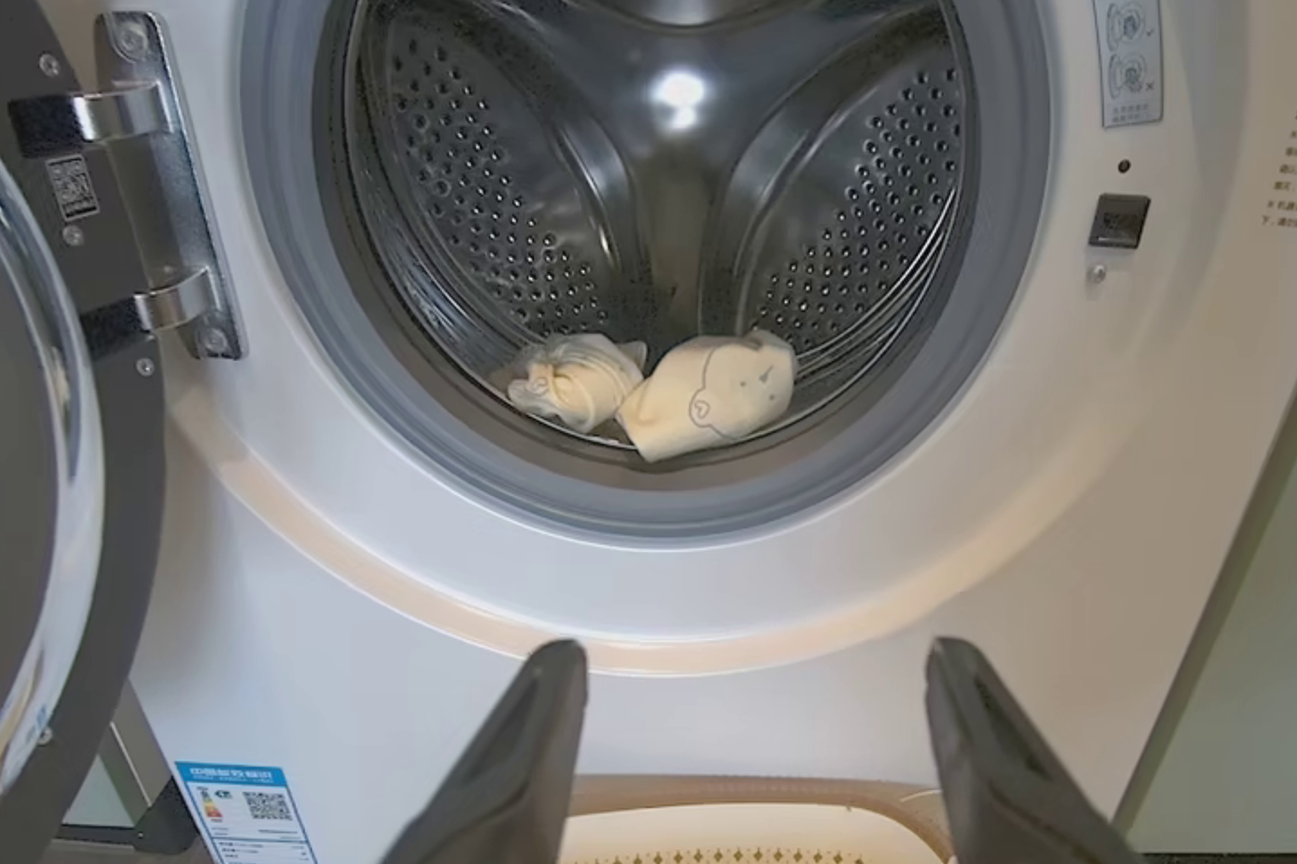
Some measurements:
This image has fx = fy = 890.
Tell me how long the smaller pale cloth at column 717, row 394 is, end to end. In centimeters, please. 10.2 cm
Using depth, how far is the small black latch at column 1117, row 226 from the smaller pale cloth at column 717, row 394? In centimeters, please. 21.8 cm
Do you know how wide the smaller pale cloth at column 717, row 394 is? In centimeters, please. 6.1 cm
